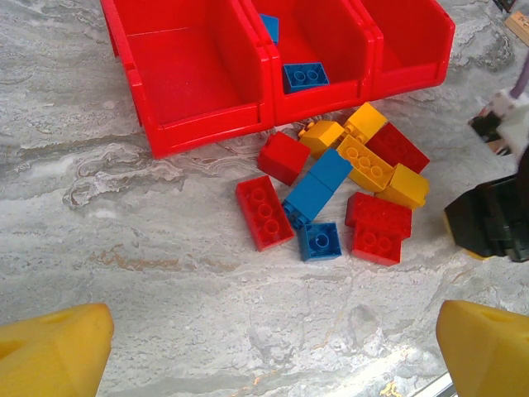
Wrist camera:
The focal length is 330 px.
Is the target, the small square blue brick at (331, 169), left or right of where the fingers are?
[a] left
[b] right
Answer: [b] right
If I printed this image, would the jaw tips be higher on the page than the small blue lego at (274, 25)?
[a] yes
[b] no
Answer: [b] no
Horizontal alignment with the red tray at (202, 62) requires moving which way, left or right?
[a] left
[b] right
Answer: [a] left
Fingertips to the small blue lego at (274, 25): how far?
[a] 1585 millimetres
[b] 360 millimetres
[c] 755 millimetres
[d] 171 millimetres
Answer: [b] 360 millimetres
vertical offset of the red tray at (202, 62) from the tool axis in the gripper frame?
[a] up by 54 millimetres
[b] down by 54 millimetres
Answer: [a] up by 54 millimetres
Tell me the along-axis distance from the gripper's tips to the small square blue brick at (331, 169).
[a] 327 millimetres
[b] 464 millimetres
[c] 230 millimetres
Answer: [c] 230 millimetres
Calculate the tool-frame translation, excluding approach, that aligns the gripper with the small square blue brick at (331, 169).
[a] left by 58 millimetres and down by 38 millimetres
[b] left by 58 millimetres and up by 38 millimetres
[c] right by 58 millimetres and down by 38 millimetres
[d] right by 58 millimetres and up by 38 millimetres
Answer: [c] right by 58 millimetres and down by 38 millimetres
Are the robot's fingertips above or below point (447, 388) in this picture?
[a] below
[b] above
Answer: [b] above
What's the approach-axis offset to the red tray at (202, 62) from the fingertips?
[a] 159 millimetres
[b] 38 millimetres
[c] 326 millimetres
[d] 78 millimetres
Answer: [c] 326 millimetres
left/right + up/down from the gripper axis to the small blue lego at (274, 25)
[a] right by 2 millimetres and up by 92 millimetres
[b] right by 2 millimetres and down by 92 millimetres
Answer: [a] right by 2 millimetres and up by 92 millimetres
